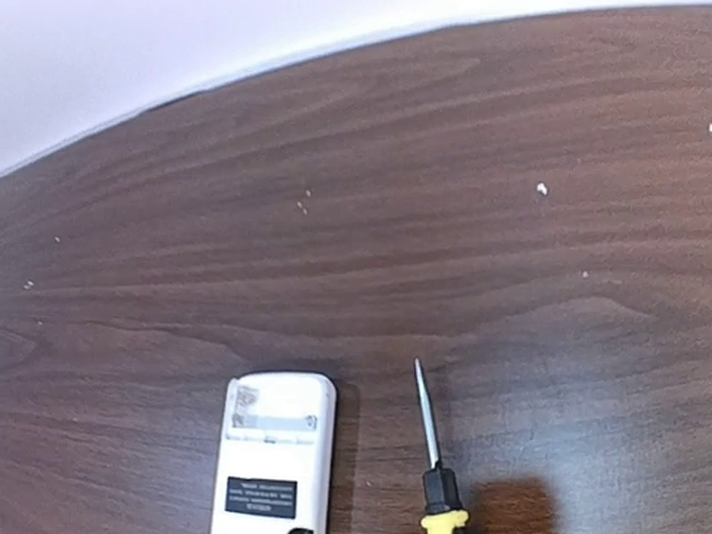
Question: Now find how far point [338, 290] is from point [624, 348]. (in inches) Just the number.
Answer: 5.6

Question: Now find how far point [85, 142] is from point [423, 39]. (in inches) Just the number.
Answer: 13.9

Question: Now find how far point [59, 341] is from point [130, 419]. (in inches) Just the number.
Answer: 4.4

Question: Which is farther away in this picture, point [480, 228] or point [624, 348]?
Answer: point [480, 228]

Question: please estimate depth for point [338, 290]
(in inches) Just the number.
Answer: 10.0

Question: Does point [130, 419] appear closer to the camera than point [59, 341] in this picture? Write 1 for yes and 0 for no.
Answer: 1

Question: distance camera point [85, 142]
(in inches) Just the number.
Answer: 17.8

